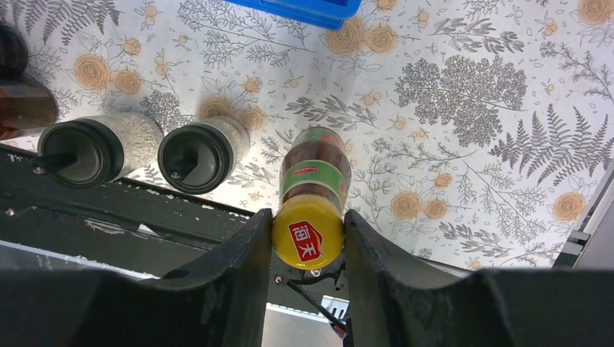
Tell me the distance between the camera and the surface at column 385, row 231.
41 centimetres
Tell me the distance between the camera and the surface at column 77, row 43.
35 centimetres
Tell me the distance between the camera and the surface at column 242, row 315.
8 centimetres
